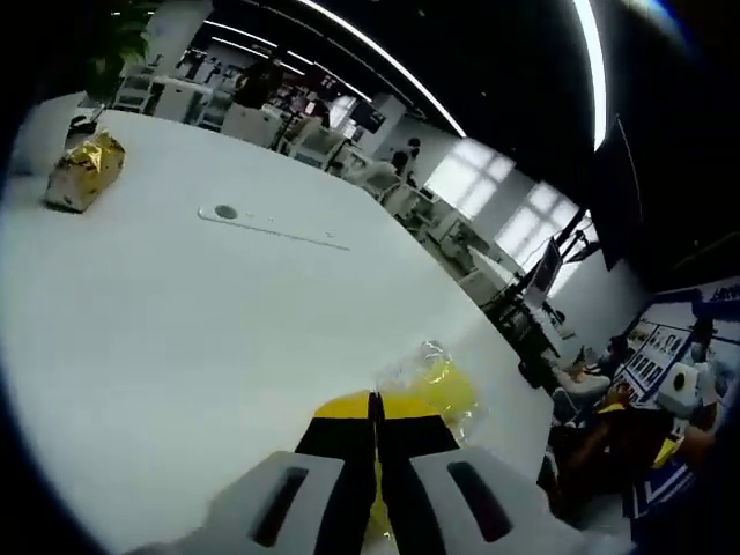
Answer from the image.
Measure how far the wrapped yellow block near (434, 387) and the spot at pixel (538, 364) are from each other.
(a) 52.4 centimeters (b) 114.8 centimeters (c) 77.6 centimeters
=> (a) 52.4 centimeters
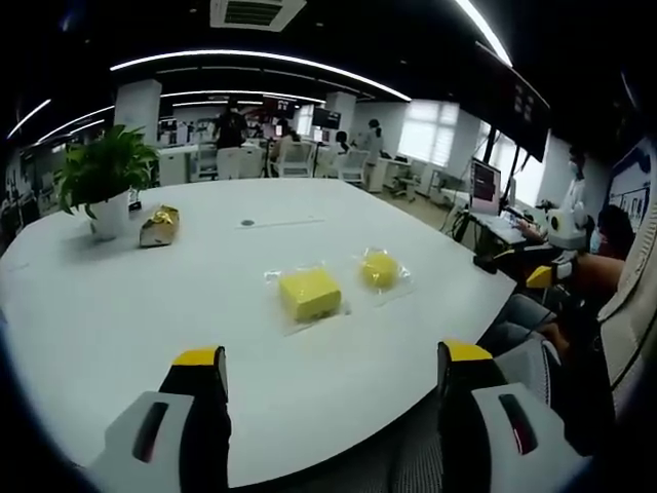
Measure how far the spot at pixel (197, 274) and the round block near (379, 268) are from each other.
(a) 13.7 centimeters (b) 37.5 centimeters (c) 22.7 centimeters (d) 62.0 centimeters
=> (b) 37.5 centimeters
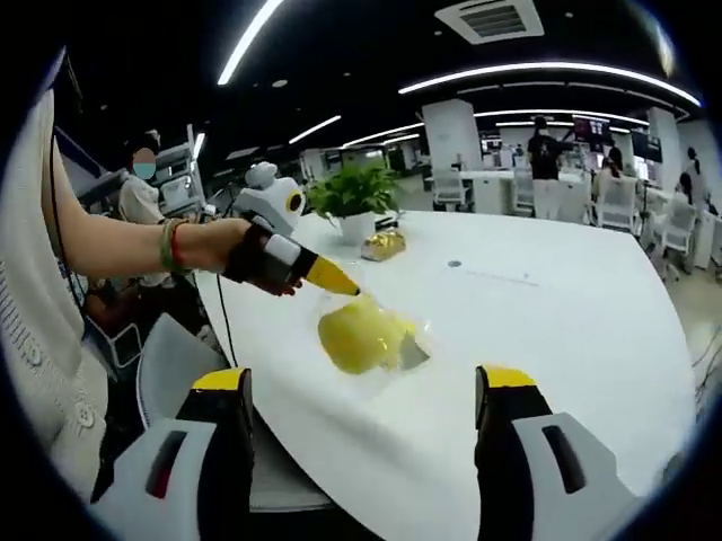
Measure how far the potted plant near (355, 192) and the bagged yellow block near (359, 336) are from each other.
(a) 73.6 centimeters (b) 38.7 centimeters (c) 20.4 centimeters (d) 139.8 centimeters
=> (a) 73.6 centimeters
